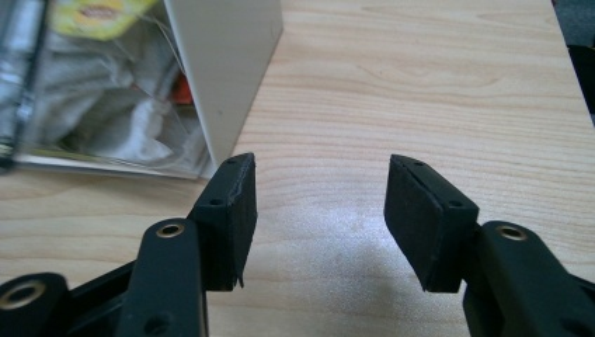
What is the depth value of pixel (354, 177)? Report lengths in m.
around 0.144 m

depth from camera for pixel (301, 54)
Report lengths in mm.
around 195 mm

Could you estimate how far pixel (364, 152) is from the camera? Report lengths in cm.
around 15.1 cm

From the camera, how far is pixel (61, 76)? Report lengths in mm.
around 102 mm

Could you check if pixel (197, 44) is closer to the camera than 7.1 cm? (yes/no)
no

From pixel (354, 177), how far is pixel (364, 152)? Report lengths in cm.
around 1.5 cm

